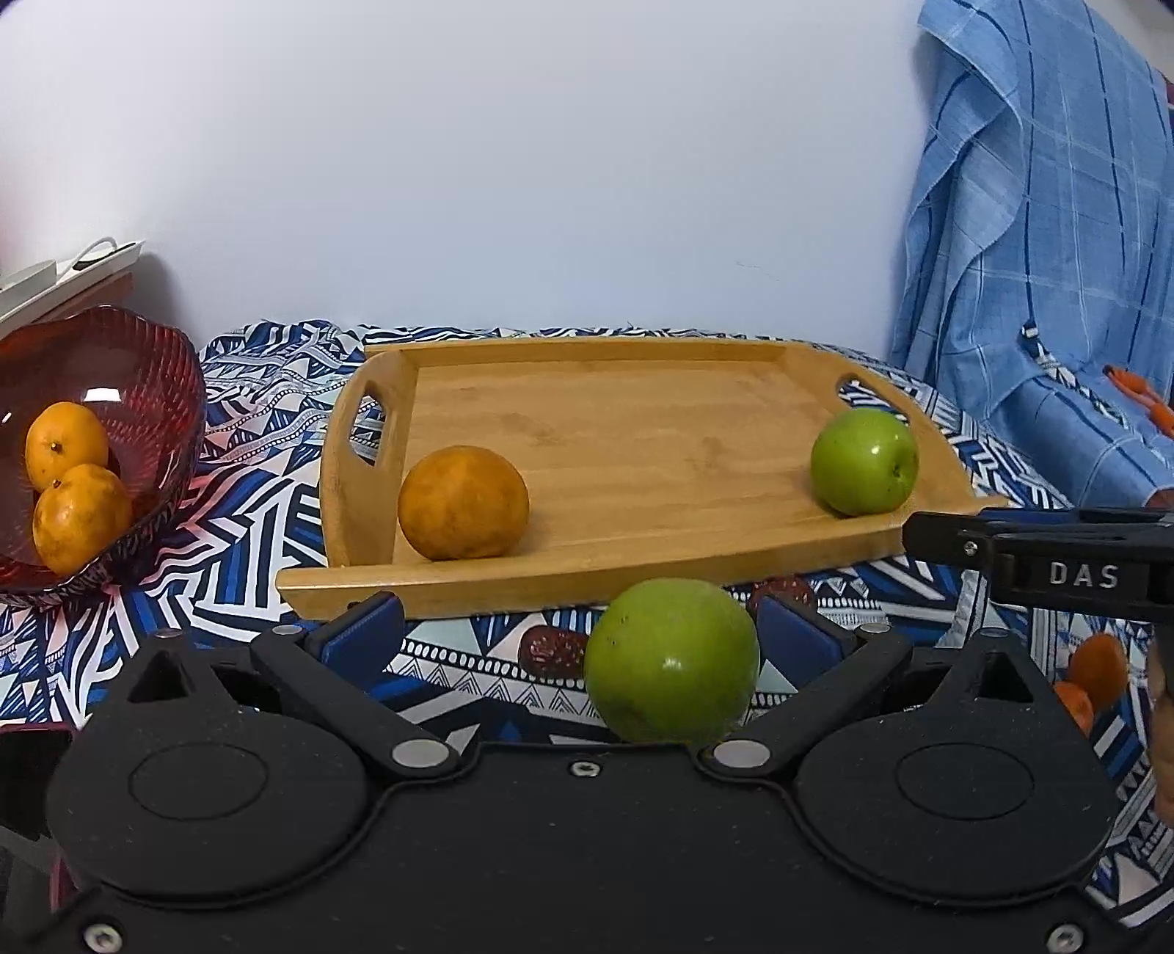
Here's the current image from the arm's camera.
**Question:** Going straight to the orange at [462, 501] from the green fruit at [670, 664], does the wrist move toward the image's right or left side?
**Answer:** left

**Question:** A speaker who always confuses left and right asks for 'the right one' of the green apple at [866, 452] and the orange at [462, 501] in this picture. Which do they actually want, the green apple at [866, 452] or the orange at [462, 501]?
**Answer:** the orange

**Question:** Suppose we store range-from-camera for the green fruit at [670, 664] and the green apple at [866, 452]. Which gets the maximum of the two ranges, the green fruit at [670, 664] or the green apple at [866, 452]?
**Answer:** the green apple

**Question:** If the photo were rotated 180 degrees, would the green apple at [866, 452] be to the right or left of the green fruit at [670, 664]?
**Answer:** left

